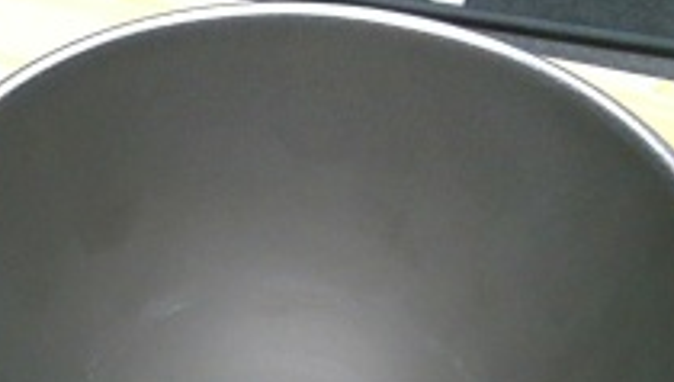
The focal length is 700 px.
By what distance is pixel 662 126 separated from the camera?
0.989 ft

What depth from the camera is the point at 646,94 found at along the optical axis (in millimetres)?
313

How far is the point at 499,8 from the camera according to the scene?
4.904 feet

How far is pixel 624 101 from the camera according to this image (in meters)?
0.308

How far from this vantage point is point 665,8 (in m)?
1.533
